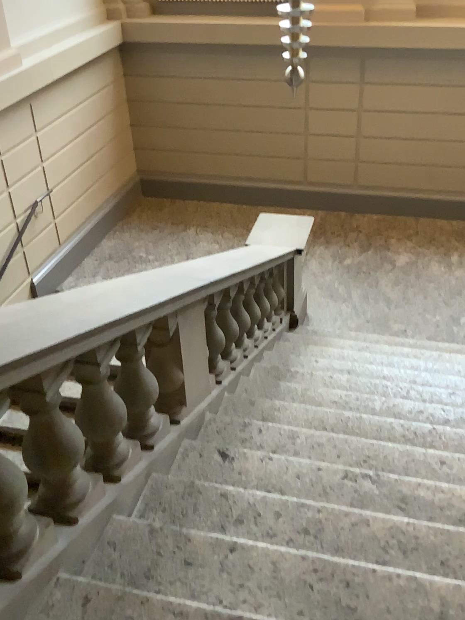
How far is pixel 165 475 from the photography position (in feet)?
8.85

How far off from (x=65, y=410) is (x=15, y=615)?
579 millimetres

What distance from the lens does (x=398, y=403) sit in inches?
149

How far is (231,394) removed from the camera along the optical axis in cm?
371

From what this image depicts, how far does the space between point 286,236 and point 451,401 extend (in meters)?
1.49

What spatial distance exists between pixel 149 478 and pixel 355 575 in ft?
2.95

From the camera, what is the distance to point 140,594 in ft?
6.40

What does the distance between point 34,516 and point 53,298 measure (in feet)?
2.13

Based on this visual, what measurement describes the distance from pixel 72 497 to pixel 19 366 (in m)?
0.79

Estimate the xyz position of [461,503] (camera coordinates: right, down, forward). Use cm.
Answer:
(90, 76, 262)

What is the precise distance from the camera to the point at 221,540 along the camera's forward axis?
7.42 feet

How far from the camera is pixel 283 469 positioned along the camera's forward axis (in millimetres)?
2862

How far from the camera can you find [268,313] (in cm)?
489

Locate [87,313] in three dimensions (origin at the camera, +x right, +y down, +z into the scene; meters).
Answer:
(-0.43, 0.01, 1.97)

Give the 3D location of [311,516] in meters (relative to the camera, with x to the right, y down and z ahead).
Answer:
(0.29, 0.76, 2.49)

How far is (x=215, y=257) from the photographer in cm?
347

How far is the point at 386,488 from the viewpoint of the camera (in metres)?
2.73

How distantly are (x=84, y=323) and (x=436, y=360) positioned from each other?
3.49 meters
